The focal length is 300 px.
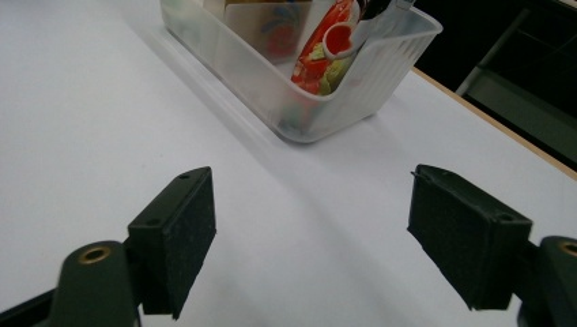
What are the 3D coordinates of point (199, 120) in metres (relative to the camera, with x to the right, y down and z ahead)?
(-0.067, -0.032, 0.222)

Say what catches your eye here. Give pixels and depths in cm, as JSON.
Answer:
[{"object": "red packet", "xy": [327, 55], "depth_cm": 19.7}, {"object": "bin", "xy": [272, 82], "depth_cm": 20.6}]

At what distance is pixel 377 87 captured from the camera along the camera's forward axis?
0.771 feet

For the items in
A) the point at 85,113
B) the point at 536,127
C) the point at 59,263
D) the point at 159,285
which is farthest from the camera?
the point at 536,127

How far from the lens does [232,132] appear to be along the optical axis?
0.223m

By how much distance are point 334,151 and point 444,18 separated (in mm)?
1571

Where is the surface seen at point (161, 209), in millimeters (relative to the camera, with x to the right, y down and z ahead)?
(-31, 11, 72)

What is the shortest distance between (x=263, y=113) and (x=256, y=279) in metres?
0.126

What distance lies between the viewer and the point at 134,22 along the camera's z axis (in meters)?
0.292

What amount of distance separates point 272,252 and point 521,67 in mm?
1756

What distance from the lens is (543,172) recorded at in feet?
1.030

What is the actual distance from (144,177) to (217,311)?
8.8 cm

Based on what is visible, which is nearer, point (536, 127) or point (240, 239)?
point (240, 239)

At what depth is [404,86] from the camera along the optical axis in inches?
14.24

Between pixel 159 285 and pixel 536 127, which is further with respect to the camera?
pixel 536 127

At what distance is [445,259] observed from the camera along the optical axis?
0.083 metres

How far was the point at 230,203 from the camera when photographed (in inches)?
7.09

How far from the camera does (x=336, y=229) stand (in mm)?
189
